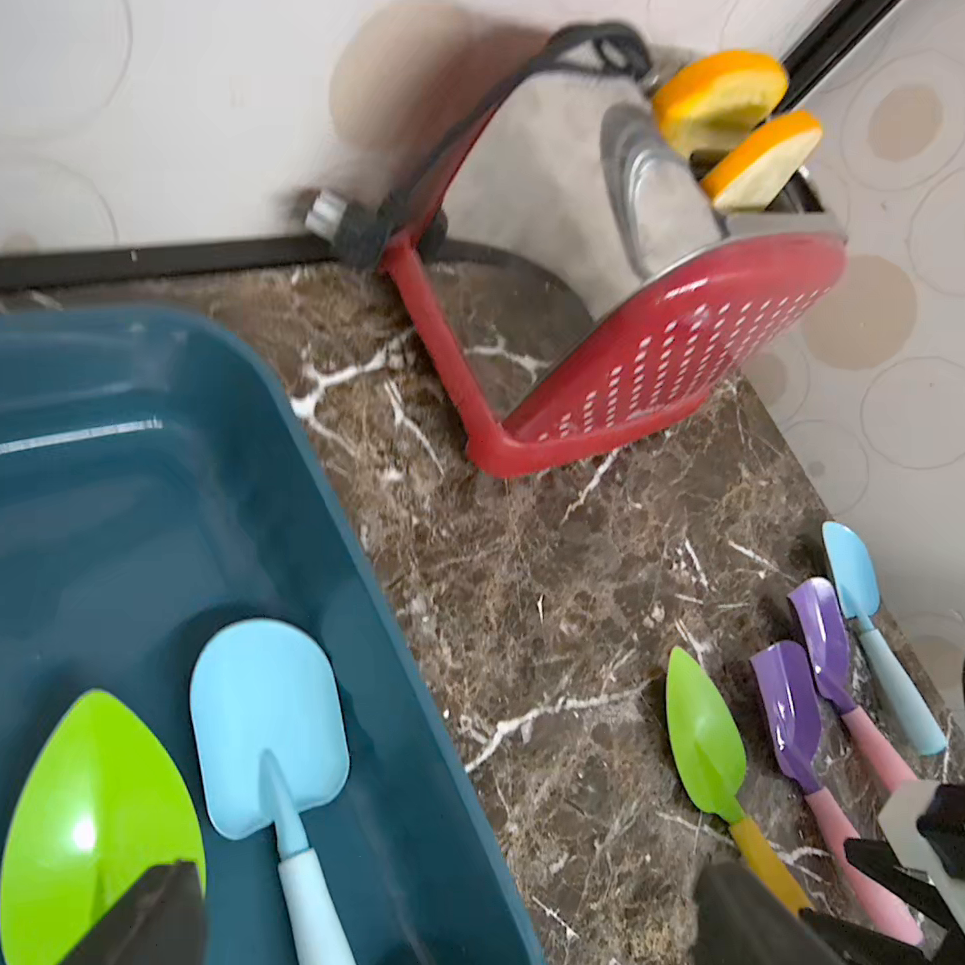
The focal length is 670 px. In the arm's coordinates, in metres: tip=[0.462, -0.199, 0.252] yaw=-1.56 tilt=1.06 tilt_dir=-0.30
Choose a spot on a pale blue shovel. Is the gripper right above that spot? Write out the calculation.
Pale blue shovel: at (269, 729)
Going straight down, the gripper lands at: (165, 908)
Error right in the image: about 0.031 m
Error up in the image: about 0.069 m
Image right, in the arm's axes = (cos(yaw), sin(yaw)) = (cos(-1.56), sin(-1.56)) = (0.011, -1.000)
Image up, in the arm's axes = (-sin(yaw), cos(yaw)) = (1.000, 0.011)
Move = error right * image right + error up * image up = 0.031 * (0.011, -1.000) + 0.069 * (1.000, 0.011) = (0.069, -0.030) m
Target = tip + move = (0.462, -0.199) + (0.069, -0.030) = (0.531, -0.229) m
Length of the move = sqrt(0.069^2 + (-0.030)^2) = 0.075 m
Lined up (within 0.02 m)? 0.075 >= 0.02, so no
